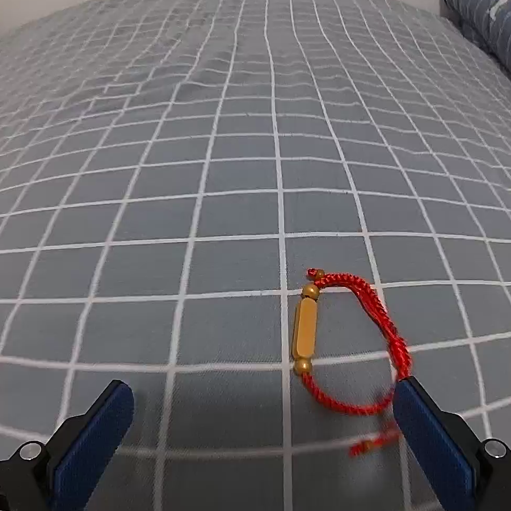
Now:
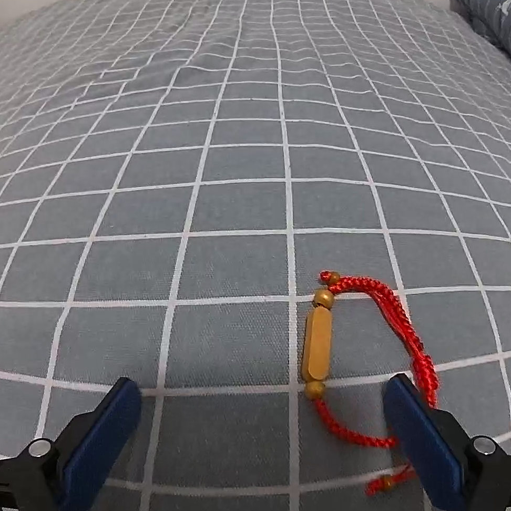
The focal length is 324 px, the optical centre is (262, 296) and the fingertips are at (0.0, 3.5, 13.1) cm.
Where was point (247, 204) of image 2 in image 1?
[245, 212]
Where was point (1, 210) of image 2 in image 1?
[20, 217]
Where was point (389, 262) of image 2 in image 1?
[368, 261]
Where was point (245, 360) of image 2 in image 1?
[244, 343]
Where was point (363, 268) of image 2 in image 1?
[345, 266]
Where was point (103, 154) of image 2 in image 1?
[113, 167]
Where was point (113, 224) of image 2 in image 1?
[127, 231]
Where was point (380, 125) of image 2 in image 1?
[365, 136]
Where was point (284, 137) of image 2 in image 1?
[276, 151]
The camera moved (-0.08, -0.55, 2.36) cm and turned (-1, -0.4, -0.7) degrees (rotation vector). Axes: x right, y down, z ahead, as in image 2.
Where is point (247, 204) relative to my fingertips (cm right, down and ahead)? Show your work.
Same point in image 1: (245, 212)
Lens distortion: small
Without the rotation = (245, 212) rotated by (1, 0.4, 0.7) degrees = (248, 206)
Parallax in y = 206 - 204 = 2 px, too small to triangulate
Estimated depth ≈ 15.9 cm
Right of the camera = (x - centre x) · depth / focal length = (247 - 262) · 15.9 / 324 = -0.7 cm
Down from the camera = (y - centre y) · depth / focal length = (204 - 296) · 15.9 / 324 = -4.5 cm
Offset = (right, down, depth) - fingertips = (-0.7, -4.5, 15.9) - (0.0, 3.5, 13.1) = (-0.7, -8.0, 2.8) cm
Would closing now pinch that exact spot? no
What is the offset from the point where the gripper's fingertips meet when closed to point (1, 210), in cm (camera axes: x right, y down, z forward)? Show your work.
Same point in image 1: (20, 217)
Lens distortion: too large to triangulate
Estimated depth ≈ 15.6 cm
Right of the camera ≈ -17.2 cm
Down from the camera ≈ -5.7 cm
Offset = (right, down, depth) - fingertips = (-17.2, -5.7, 15.6) - (0.0, 3.5, 13.1) = (-17.2, -9.2, 2.5) cm
Would closing now pinch that exact spot? no
